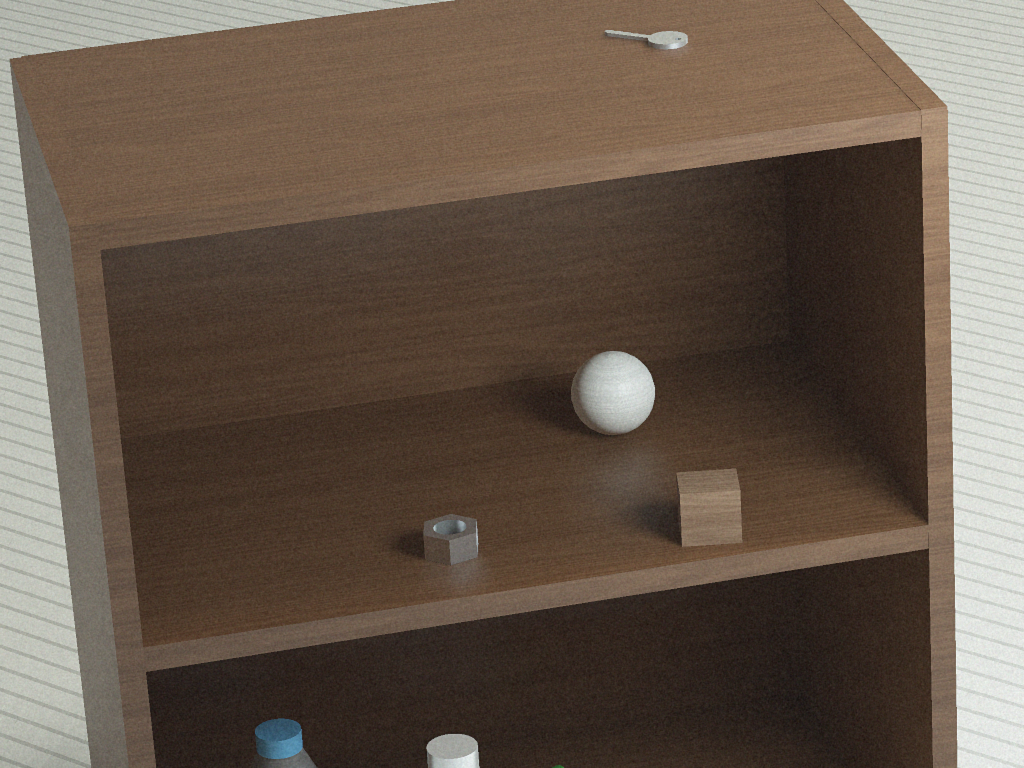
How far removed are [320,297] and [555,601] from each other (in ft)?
1.059

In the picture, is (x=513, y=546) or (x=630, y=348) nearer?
(x=513, y=546)

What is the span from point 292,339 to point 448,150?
34.4cm

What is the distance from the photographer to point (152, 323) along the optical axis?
2.624 metres

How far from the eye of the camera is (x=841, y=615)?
2703mm

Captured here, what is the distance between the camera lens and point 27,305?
361.2 centimetres

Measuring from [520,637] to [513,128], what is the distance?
0.521m

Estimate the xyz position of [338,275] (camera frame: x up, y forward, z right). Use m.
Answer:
(0.071, 2.640, -0.113)

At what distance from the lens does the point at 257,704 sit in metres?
2.750

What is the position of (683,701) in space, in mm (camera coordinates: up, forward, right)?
(-222, 2825, 120)

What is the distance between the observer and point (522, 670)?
9.141ft

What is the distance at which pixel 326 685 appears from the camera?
275.6 centimetres

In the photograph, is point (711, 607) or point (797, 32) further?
point (711, 607)

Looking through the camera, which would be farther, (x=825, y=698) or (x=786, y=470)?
(x=825, y=698)

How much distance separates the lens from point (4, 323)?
3578 mm

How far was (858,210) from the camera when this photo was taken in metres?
2.518

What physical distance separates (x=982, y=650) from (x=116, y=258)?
72.7 cm
